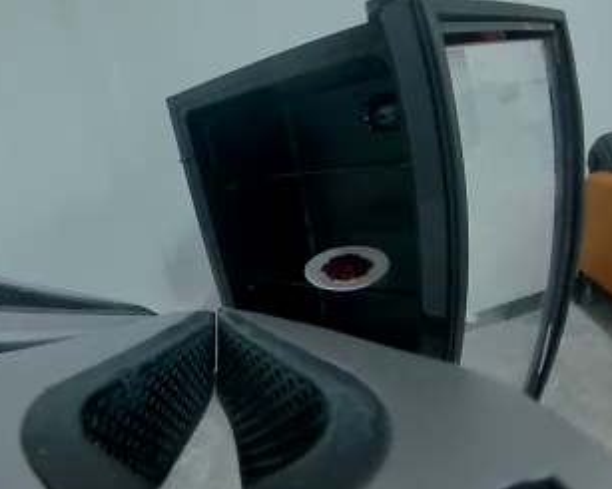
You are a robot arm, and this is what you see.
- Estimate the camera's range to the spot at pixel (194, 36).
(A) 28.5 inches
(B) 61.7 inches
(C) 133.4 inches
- (A)
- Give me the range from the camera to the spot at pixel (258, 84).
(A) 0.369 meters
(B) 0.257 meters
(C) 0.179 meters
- (A)
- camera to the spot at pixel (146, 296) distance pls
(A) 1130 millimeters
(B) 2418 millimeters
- (A)
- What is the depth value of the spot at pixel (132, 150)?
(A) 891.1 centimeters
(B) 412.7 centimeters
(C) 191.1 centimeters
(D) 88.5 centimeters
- (D)
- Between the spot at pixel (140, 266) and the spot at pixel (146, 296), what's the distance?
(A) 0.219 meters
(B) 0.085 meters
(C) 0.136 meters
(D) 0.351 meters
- (C)
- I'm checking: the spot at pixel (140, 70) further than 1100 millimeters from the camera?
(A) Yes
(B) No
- (B)
